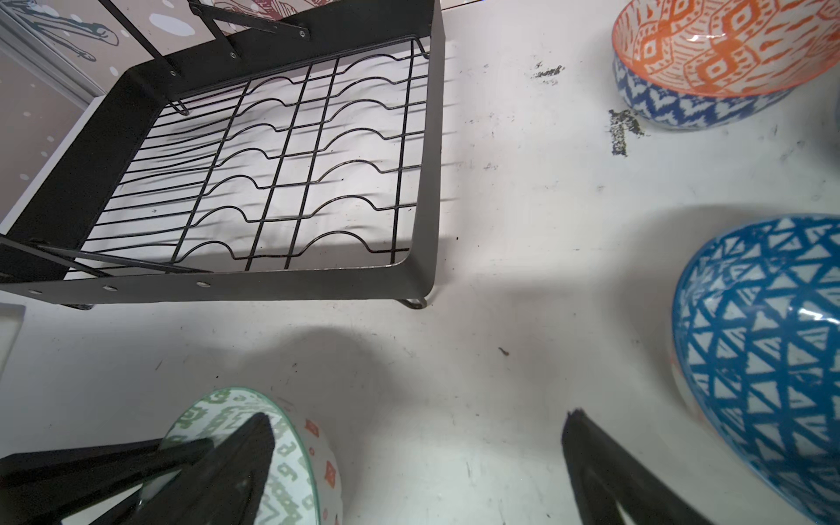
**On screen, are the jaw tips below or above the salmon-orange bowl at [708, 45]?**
below

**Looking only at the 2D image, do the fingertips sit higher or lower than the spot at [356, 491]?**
higher

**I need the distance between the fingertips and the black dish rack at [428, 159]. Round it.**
15 cm

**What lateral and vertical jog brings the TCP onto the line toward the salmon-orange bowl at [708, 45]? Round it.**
22 cm to the right, 12 cm up

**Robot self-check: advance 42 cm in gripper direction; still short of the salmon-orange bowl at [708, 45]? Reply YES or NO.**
NO

